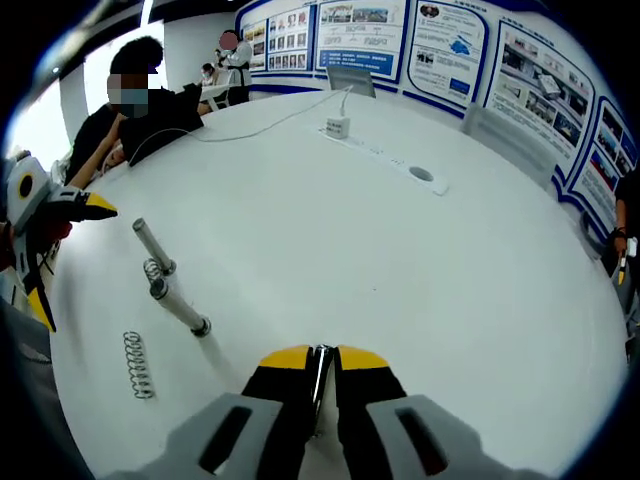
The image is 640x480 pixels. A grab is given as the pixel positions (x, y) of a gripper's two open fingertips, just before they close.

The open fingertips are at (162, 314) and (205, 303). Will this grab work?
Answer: Yes

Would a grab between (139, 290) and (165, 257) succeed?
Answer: No

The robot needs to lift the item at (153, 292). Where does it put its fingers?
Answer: [[168, 332], [198, 292]]

